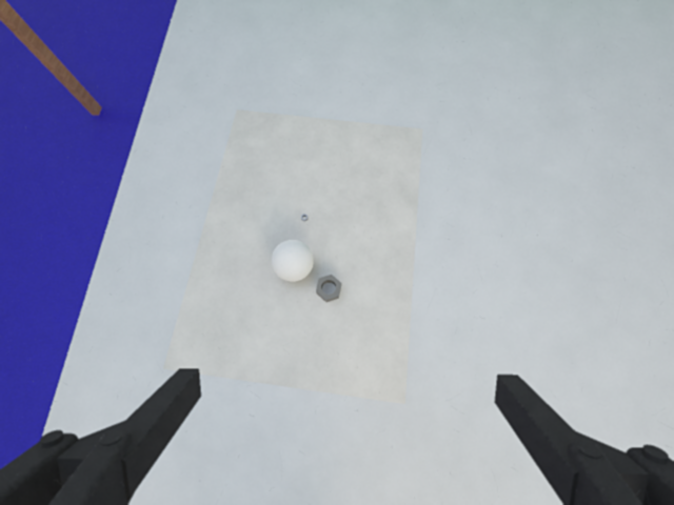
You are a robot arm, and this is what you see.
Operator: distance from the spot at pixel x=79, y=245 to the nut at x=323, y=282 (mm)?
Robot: That's roughly 1533 mm.
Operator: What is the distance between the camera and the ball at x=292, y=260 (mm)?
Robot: Close to 441 mm.
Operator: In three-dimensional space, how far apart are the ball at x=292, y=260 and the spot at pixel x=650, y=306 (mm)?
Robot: Approximately 495 mm.
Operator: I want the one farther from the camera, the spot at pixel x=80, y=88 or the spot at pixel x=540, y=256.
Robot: the spot at pixel x=80, y=88
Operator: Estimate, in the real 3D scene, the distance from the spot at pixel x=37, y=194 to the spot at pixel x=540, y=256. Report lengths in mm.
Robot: About 2043 mm apart.
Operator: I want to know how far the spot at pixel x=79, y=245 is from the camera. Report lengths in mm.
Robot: The spot at pixel x=79, y=245 sits about 1521 mm away.
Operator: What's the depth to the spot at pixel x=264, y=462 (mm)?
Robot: Maybe 417 mm.
